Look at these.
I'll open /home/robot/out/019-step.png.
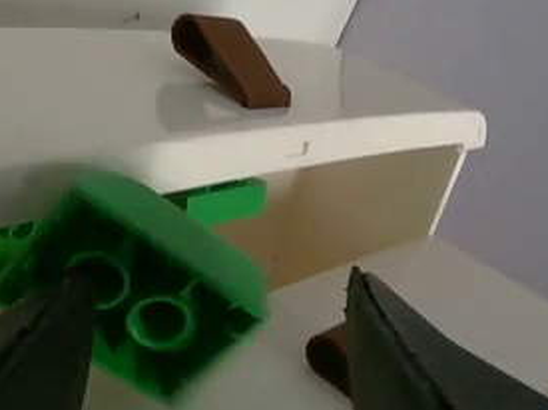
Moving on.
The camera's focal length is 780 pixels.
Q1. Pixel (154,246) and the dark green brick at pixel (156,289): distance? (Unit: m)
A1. 0.009 m.

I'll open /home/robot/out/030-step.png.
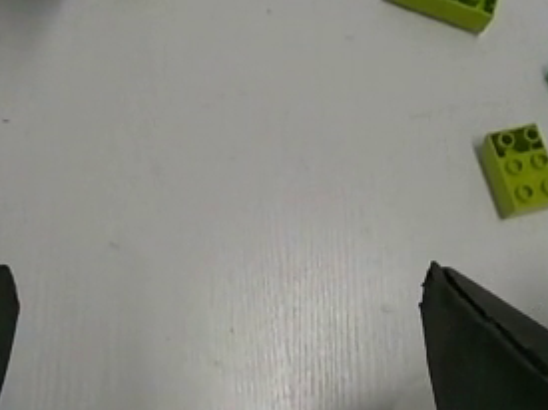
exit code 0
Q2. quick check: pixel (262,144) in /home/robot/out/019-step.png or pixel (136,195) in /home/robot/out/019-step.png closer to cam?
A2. Pixel (136,195) in /home/robot/out/019-step.png.

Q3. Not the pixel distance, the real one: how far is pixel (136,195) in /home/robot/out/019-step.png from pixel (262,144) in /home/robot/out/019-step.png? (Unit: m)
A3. 0.055 m.

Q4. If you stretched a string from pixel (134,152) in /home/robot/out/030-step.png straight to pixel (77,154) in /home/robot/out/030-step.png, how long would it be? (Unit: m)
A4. 0.032 m.

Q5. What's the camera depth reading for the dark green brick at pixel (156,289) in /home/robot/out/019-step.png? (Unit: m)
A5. 0.146 m.

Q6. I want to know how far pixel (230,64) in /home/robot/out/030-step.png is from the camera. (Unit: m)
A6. 0.465 m.

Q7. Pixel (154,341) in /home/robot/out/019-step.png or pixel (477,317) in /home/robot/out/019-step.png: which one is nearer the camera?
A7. Pixel (154,341) in /home/robot/out/019-step.png.

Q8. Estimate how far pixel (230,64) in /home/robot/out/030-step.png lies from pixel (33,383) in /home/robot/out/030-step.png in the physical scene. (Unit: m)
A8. 0.212 m.

